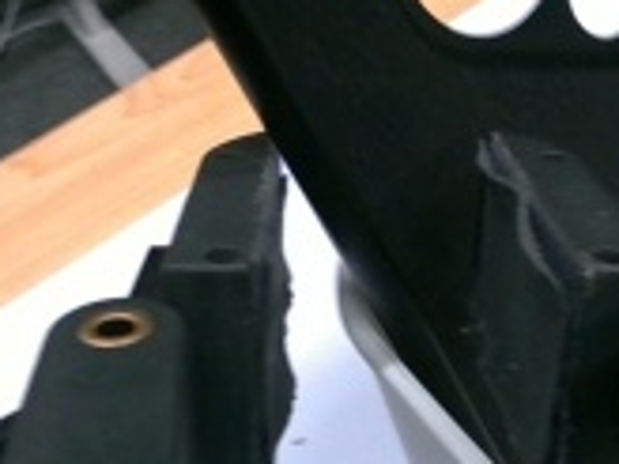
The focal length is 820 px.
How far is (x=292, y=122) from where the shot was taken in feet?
0.32

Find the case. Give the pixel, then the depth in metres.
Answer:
[507,69], 0.108 metres

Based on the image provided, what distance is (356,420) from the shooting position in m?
0.20

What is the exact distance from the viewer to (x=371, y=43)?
10.3cm

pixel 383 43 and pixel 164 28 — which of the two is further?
pixel 164 28

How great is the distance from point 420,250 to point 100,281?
0.17 m

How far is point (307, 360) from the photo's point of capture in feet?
0.72

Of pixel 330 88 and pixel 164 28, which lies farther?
pixel 164 28

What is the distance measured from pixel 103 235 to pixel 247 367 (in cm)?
22.6

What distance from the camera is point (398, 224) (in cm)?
9.9

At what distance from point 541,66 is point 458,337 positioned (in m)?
0.04

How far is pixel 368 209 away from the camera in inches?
3.96

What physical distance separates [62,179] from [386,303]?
24.5cm

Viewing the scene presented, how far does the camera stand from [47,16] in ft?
5.74

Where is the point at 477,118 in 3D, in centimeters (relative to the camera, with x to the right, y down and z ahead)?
(2.1, -1.4, 10.4)

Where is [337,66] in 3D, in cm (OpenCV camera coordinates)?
(0.4, -2.0, 10.1)

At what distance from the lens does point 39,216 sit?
308 millimetres
